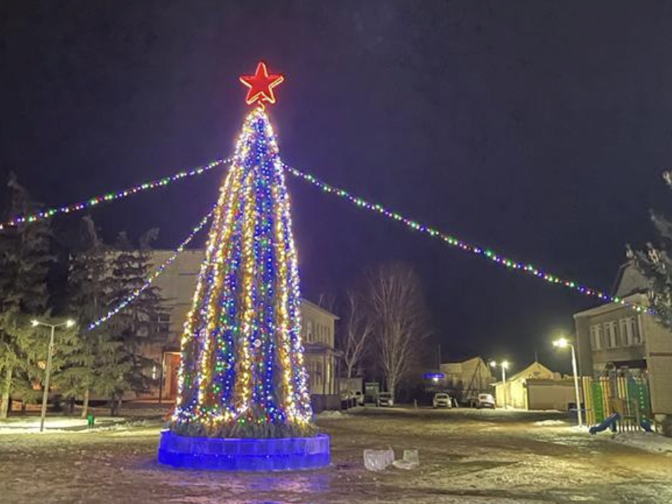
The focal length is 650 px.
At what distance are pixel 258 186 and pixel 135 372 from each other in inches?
837

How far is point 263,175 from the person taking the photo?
15.4m

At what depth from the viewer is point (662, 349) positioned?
109ft

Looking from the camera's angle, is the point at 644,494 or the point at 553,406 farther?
the point at 553,406

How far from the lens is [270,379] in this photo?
14053 mm

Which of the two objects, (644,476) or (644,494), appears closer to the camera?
(644,494)

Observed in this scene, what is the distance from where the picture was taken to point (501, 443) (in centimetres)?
2222

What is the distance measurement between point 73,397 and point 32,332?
5106mm

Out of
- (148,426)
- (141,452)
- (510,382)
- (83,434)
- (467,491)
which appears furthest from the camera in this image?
(510,382)

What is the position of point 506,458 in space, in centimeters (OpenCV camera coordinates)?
(450, 546, 1728)

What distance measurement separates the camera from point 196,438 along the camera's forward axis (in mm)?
13606

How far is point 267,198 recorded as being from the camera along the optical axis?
15251 mm

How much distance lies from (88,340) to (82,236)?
5483 millimetres

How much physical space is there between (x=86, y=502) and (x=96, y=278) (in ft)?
77.2

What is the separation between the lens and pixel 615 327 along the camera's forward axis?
1534 inches

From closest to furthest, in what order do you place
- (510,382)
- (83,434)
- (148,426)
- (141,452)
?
(141,452) < (83,434) < (148,426) < (510,382)

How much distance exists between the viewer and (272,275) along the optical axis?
1476cm

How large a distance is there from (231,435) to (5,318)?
61.6 ft

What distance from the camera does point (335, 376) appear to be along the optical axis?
165 feet

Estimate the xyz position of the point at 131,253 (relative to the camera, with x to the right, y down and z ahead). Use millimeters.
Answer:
(-10962, 79, 34405)

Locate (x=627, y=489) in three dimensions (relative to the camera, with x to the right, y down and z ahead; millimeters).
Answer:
(5381, 4396, 12149)

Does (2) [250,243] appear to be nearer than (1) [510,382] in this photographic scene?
Yes

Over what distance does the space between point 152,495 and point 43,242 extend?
22.9 m
